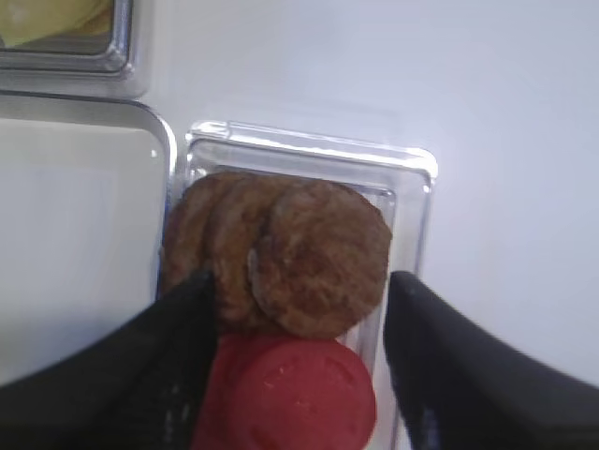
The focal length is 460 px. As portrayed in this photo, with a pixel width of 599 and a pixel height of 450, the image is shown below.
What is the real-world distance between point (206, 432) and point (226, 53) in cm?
22.8

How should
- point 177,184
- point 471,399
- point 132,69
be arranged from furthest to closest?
point 177,184, point 132,69, point 471,399

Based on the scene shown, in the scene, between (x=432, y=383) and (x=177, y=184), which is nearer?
(x=432, y=383)

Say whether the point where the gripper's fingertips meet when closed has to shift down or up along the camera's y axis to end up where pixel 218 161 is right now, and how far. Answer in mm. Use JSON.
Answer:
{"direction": "up", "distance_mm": 56}

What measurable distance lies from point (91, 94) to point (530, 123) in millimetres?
276

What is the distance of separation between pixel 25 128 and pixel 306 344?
216 millimetres

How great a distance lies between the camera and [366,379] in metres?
0.26

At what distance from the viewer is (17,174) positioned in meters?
0.28

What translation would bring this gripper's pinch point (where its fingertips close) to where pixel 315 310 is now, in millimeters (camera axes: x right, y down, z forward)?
(8, 28, 122)

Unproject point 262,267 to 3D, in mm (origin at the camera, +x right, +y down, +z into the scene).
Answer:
(-20, 28, 227)

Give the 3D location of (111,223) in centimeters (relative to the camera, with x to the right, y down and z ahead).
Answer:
(-11.7, 0.8, 28.4)

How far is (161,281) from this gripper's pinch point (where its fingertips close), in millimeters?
128

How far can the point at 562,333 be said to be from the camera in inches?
11.57

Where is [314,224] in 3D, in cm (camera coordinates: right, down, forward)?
(0.6, 0.7, 24.1)

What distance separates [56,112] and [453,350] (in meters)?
0.28

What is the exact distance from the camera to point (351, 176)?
0.29 meters

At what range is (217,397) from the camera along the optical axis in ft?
0.86

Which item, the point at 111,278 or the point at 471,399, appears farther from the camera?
the point at 111,278

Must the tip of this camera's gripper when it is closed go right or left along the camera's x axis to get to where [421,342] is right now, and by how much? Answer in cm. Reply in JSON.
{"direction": "right", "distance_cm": 2.4}

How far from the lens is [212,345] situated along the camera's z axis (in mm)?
117

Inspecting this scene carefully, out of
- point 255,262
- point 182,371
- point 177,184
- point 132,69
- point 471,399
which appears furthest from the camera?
point 177,184

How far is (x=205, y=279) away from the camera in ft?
0.36

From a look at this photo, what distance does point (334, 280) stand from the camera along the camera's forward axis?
0.25m

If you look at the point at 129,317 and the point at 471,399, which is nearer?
the point at 471,399

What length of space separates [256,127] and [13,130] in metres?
0.15

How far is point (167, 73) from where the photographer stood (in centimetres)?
29.2

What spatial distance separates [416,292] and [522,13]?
0.912ft
